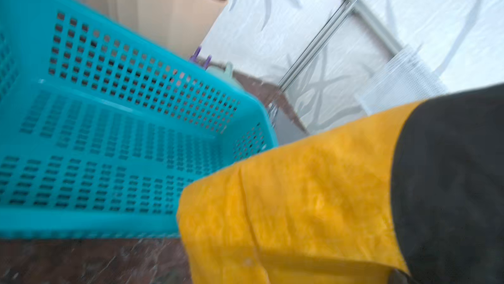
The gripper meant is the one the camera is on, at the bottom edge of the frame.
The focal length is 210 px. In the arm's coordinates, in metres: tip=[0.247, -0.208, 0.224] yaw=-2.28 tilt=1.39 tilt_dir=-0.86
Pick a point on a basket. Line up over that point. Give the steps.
Basket: at (107, 122)
Spot straight below the gripper: below the image
Error right in the image: about -0.154 m
Error up in the image: about 0.226 m
Image right, in the arm's axes = (cos(yaw), sin(yaw)) = (cos(-2.28), sin(-2.28)) = (-0.651, -0.759)
Image up, in the arm's axes = (-sin(yaw), cos(yaw)) = (0.759, -0.651)
Move = error right * image right + error up * image up = -0.154 * (-0.651, -0.759) + 0.226 * (0.759, -0.651) = (0.272, -0.030) m
Goal = tip + move = (0.247, -0.208) + (0.272, -0.030) = (0.519, -0.238) m
Length of the move = sqrt(0.272^2 + (-0.030)^2) = 0.274 m
Already lined up (within 0.02 m)? 0.274 >= 0.02, so no
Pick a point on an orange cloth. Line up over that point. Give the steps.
Orange cloth: at (286, 221)
Spot straight below the gripper: below the image
Error right in the image: about -0.005 m
Error up in the image: about 0.024 m
Image right, in the arm's axes = (cos(yaw), sin(yaw)) = (cos(-2.28), sin(-2.28)) = (-0.651, -0.759)
Image up, in the arm's axes = (-sin(yaw), cos(yaw)) = (0.759, -0.651)
Move = error right * image right + error up * image up = -0.005 * (-0.651, -0.759) + 0.024 * (0.759, -0.651) = (0.021, -0.012) m
Goal = tip + move = (0.247, -0.208) + (0.021, -0.012) = (0.268, -0.220) m
Length of the move = sqrt(0.021^2 + (-0.012)^2) = 0.024 m
Already lined up (within 0.02 m)? 0.024 >= 0.02, so no
